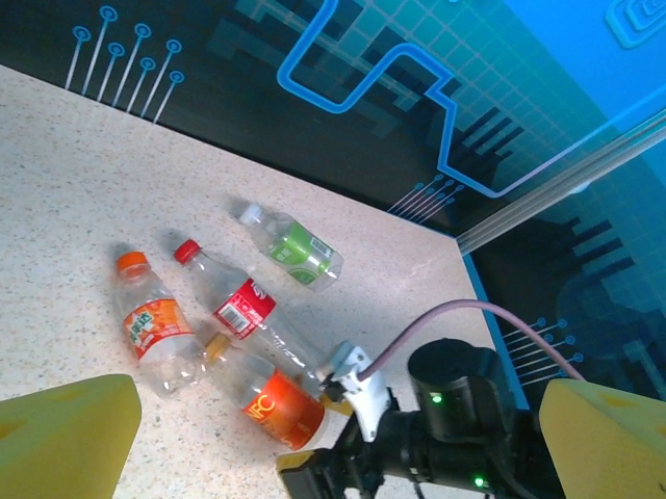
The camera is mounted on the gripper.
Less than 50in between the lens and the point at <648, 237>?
Yes.
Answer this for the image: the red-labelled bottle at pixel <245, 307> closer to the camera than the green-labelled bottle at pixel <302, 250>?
Yes.
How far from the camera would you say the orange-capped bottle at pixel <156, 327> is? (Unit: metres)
About 0.383m.
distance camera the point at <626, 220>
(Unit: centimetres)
About 78.7cm.
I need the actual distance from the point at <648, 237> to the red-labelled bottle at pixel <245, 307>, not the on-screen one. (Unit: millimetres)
About 761mm.
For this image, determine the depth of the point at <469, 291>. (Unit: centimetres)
About 92.8cm.
